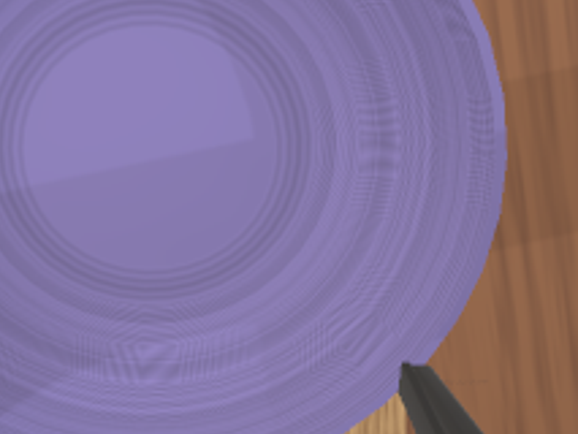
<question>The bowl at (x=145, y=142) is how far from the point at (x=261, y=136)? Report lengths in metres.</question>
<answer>0.038 metres</answer>
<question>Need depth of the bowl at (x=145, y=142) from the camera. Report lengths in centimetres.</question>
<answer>25.5 centimetres</answer>
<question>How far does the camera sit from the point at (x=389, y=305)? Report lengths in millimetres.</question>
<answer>261 millimetres</answer>
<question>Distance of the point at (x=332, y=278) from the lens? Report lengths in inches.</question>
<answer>10.6 inches</answer>
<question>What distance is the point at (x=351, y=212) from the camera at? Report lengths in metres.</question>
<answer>0.266 metres</answer>
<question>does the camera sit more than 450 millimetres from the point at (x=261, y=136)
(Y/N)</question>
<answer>N</answer>
